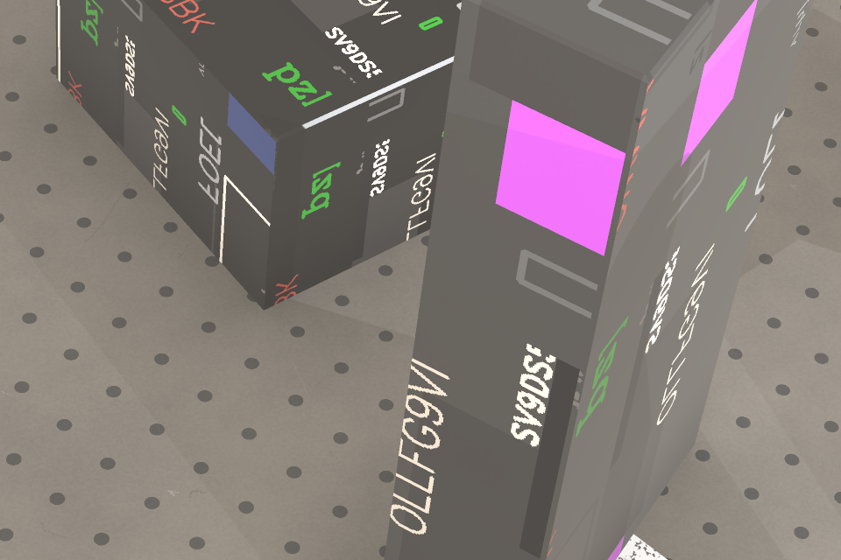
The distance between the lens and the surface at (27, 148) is 698 millimeters.
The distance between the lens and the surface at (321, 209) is 654 millimeters.
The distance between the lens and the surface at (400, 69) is 642 millimeters.
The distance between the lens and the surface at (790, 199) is 711 millimeters.
